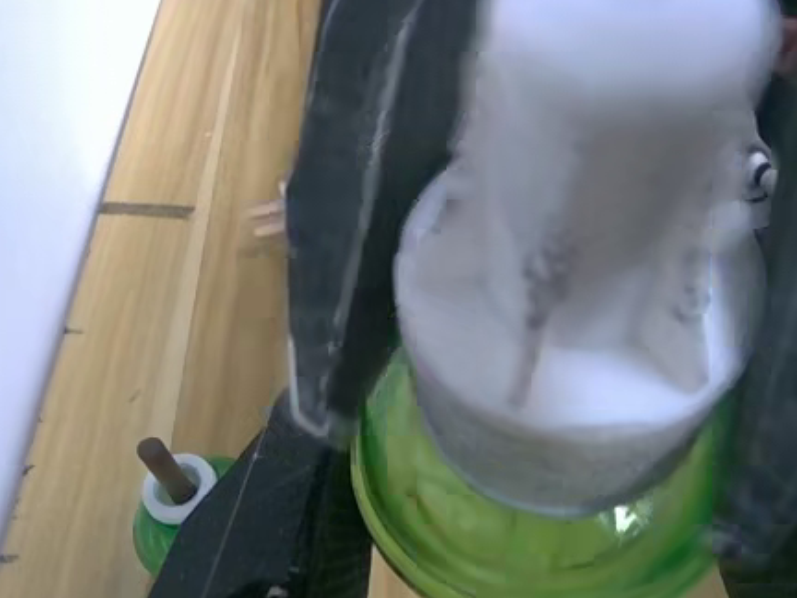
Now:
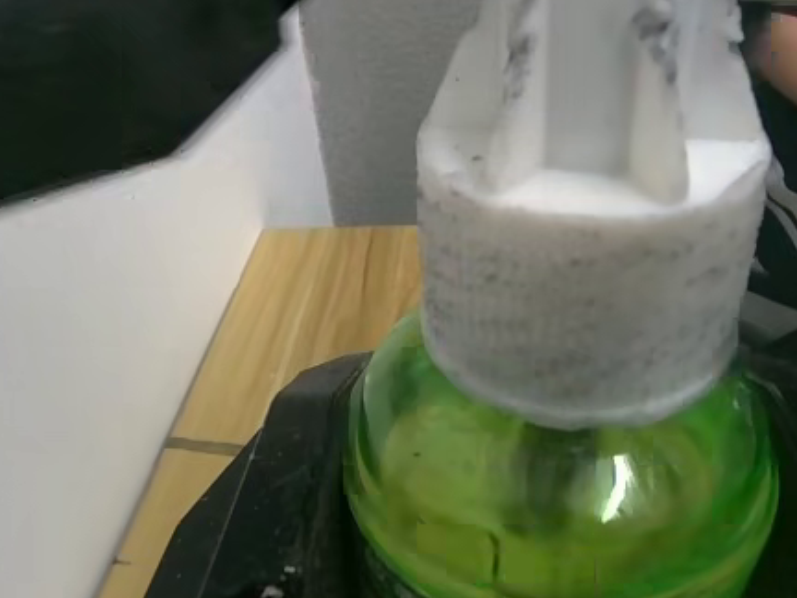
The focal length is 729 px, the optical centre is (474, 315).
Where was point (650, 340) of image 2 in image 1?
moved
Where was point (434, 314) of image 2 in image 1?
moved
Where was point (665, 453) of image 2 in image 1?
moved
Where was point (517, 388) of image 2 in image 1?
moved
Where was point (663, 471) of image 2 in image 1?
moved
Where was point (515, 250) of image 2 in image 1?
moved
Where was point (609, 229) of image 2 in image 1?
moved
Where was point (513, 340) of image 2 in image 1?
moved
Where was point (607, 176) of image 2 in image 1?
moved
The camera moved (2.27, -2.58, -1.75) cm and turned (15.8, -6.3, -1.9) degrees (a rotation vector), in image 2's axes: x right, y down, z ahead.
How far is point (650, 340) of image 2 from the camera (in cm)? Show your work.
Same point in image 1: it moved, so can't triangulate
Depth by eye ≈ 5.3 cm
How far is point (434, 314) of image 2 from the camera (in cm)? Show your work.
Same point in image 1: it moved, so can't triangulate
Depth by eye ≈ 6.0 cm
